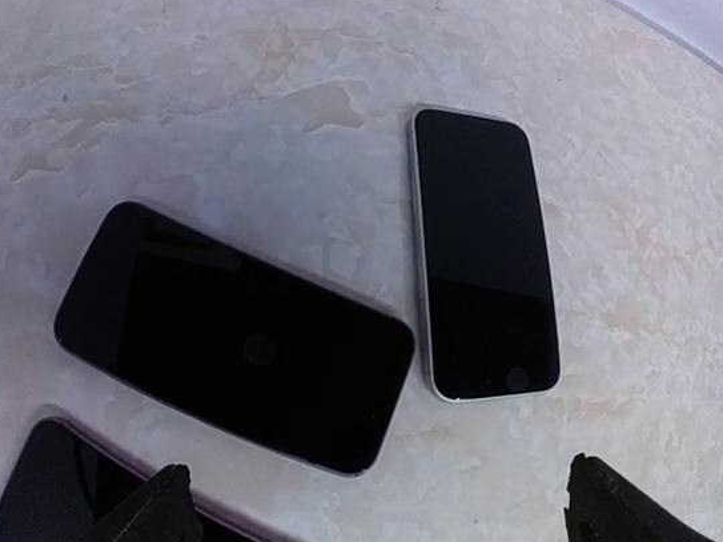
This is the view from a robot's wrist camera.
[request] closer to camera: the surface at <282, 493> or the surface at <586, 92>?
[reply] surface at <282, 493>
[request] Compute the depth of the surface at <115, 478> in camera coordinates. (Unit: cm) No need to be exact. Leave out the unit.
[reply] 16
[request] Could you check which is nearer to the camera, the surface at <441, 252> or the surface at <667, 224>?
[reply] surface at <441, 252>
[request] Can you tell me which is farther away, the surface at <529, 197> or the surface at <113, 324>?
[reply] surface at <529, 197>
